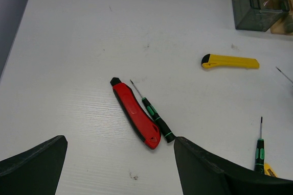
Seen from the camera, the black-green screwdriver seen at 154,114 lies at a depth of thirty-six centimetres.
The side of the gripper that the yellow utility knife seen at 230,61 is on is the right.
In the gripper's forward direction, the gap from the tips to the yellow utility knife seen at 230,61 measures twenty-seven centimetres.
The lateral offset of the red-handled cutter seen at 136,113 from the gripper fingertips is two centimetres right.
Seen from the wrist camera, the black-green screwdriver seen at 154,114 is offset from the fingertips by five centimetres right.
